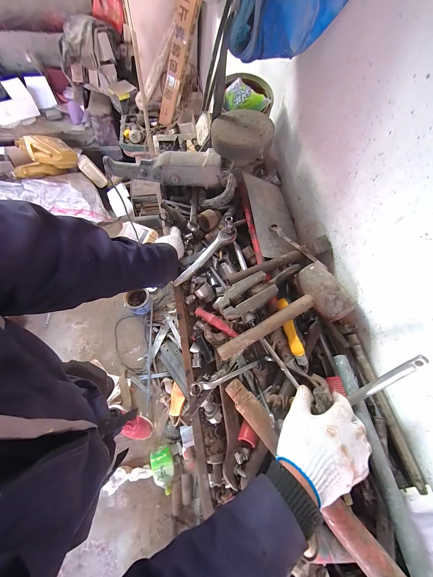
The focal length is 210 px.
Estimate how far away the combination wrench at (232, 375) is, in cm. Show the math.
Opposite edges: (190, 391), (271, 361)
Real size parallel to the image plane ≈ 18.0 cm
Apparent size = √((271 − 190)² + (391 − 361)²) = 86 px
Distance = focal length × real size ÷ apparent size = 210 × 18.0 ÷ 86 = 44.0 cm
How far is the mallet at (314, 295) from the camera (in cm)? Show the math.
Opposite edges: (224, 361), (325, 266)
Real size parallel to the image plane ≈ 28.0 cm
Apparent size = √((325 − 224)² + (361 − 266)²) = 139 px
Distance = focal length × real size ÷ apparent size = 210 × 28.0 ÷ 139 = 42.3 cm
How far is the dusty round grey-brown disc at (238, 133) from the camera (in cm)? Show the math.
Opposite edges: (210, 133), (274, 133)
Real size parallel to the image plane ≈ 15.2 cm
Apparent size = 274 − 210 = 64 px
Distance = focal length × real size ÷ apparent size = 210 × 15.2 ÷ 64 = 49.9 cm
